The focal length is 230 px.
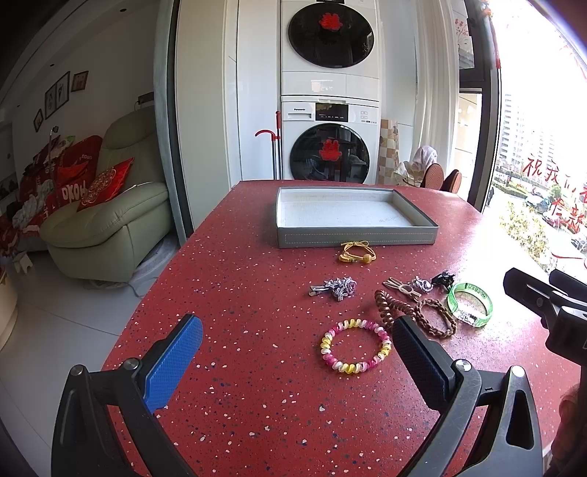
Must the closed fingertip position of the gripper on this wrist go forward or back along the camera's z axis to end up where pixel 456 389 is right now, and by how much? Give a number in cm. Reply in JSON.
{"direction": "back", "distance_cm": 7.8}

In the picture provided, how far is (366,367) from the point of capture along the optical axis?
0.180 meters

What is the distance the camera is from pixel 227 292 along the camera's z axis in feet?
0.913

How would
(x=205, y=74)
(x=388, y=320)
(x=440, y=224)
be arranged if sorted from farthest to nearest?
1. (x=205, y=74)
2. (x=440, y=224)
3. (x=388, y=320)

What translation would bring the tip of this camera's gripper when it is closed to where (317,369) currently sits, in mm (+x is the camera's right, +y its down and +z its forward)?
(20, 74, 57)

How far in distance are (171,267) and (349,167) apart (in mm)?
1257

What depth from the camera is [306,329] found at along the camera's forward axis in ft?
0.748

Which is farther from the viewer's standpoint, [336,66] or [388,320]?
[336,66]

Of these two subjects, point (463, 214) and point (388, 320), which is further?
point (463, 214)

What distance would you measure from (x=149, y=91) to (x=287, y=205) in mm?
2028

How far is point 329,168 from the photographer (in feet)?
4.361

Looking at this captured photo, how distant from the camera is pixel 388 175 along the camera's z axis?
139.3 centimetres

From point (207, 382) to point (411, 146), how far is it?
5.625 ft

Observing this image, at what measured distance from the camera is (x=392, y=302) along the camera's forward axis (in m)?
0.244

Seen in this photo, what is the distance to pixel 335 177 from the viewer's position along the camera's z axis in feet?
4.451

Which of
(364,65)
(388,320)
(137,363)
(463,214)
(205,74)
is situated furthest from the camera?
(364,65)

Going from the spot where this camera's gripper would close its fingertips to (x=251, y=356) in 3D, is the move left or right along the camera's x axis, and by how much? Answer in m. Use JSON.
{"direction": "left", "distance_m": 0.043}

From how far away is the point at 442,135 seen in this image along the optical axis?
3.220 ft

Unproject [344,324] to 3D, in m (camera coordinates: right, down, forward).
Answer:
(0.051, 0.078, 0.225)

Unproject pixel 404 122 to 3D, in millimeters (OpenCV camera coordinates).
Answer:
(768, -905, 1279)

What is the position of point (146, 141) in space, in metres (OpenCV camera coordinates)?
(-0.994, -0.732, 1.137)

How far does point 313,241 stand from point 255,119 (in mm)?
1165

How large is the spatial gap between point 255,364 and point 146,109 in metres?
1.783

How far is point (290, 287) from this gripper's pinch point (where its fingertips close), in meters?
0.154

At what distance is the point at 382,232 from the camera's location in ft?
1.143

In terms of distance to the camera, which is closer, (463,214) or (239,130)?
(463,214)

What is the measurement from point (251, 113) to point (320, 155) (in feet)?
1.622
